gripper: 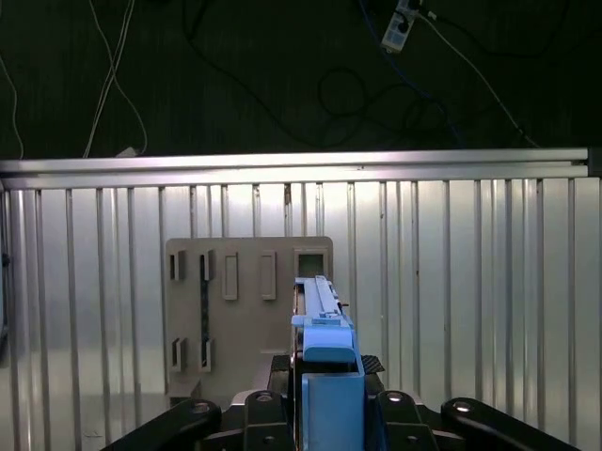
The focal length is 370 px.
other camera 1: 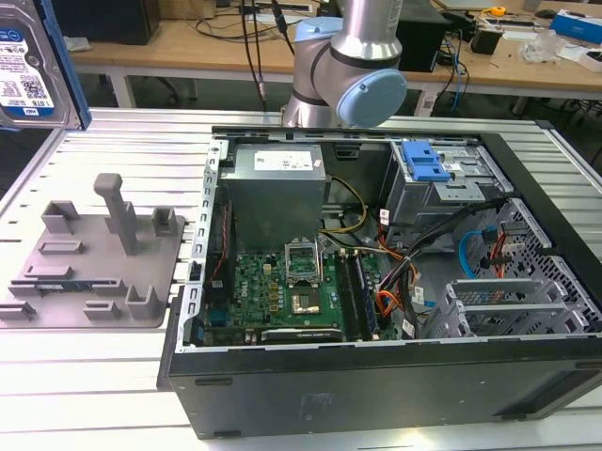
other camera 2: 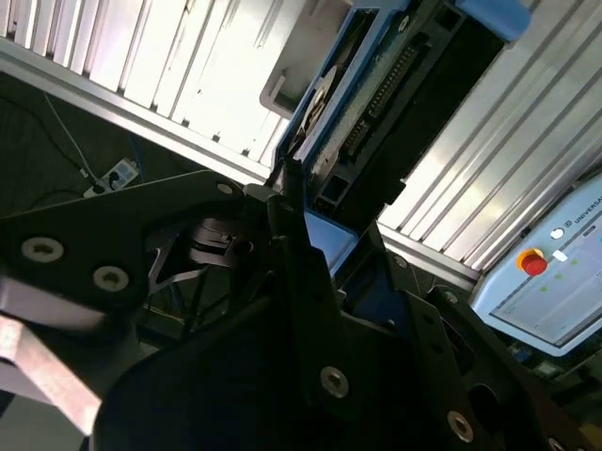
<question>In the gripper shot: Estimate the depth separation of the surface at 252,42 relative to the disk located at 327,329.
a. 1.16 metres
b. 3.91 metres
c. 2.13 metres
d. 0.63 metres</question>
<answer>a</answer>
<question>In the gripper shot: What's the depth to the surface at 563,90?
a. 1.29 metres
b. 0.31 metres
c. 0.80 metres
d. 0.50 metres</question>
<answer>a</answer>
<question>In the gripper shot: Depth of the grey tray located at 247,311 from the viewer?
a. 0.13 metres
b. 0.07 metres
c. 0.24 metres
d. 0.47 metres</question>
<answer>d</answer>
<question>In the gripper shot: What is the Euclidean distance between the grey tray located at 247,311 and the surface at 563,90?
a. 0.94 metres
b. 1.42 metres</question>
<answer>b</answer>
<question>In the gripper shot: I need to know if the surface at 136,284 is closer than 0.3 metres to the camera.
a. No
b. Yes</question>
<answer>a</answer>
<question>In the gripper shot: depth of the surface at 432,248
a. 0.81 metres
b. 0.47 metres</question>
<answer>b</answer>
